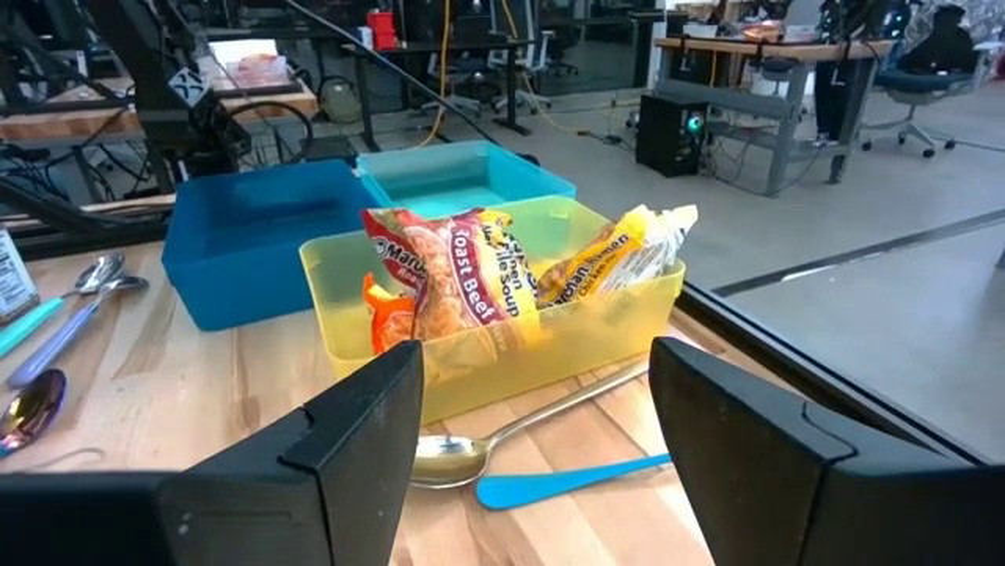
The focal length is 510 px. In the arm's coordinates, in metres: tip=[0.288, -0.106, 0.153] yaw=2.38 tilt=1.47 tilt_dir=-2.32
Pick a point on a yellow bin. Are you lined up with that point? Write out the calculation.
Yellow bin: pixel (489, 370)
Where the gripper would land, going straight down: below the picture
Offset right in the picture ≈ -0.026 m
Offset up in the picture ≈ 0.173 m
Picture right, in the arm's axes = (cos(yaw), sin(yaw)) = (cos(2.38), sin(2.38)) = (-0.724, 0.690)
Picture up, in the arm's axes = (-sin(yaw), cos(yaw)) = (-0.690, -0.724)
Move = offset right × picture right + offset up × picture up = -0.026 × (-0.724, 0.690) + 0.173 × (-0.690, -0.724) = (-0.101, -0.143) m
Target = tip + move = (0.288, -0.106) + (-0.101, -0.143) = (0.187, -0.249) m
Distance to move = √((-0.101)² + (-0.143)²) = 0.175 m
Lined up (within 0.02 m)? 0.175 ≥ 0.02, so no
